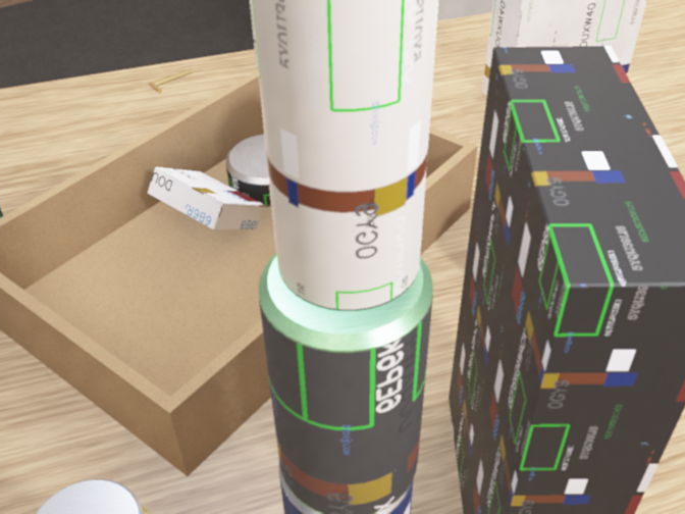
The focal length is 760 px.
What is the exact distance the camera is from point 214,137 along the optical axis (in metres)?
0.794

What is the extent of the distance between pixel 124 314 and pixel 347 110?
48.8 centimetres

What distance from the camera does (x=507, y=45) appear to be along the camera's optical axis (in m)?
0.840

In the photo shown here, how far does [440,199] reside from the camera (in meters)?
0.692

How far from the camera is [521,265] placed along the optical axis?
331 mm

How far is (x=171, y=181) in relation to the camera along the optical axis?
0.706m

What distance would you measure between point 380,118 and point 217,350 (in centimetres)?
43.7

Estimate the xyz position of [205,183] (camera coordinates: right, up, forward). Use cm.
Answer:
(-13.0, 7.0, 72.8)

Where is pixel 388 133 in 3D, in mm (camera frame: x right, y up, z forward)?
(13, 36, 221)

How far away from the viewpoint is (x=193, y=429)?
521 millimetres

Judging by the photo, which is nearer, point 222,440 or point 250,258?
point 222,440

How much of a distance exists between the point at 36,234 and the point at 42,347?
11.8 cm

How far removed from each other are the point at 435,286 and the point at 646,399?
0.377 m

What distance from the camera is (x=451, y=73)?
3.141 ft

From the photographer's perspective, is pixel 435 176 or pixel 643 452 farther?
pixel 435 176

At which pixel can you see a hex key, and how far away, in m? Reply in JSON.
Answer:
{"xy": [168, 79], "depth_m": 0.949}

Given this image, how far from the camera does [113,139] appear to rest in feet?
2.819

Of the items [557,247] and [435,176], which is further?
[435,176]

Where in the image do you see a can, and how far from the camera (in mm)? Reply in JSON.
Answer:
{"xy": [347, 394], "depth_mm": 281}

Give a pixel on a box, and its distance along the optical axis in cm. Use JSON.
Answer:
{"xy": [577, 292], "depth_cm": 26.4}
